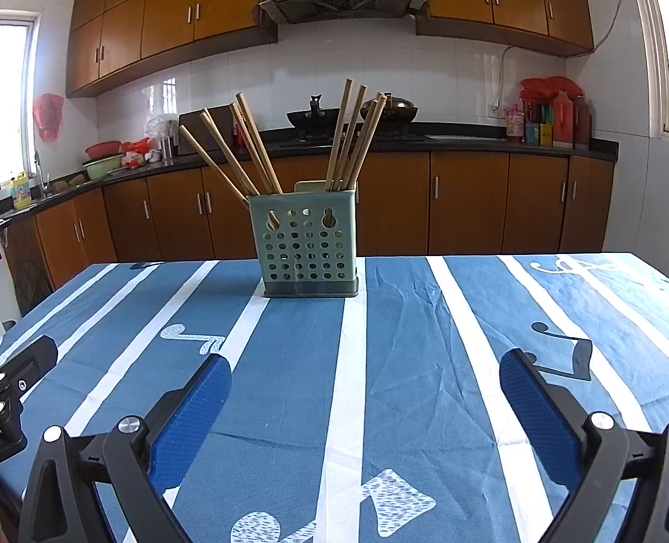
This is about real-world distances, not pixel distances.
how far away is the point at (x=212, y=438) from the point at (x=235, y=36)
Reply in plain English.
Approximately 2.02m.
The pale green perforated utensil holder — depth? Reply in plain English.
It's about 0.41m away.
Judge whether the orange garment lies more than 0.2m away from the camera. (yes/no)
This photo doesn't show any orange garment.
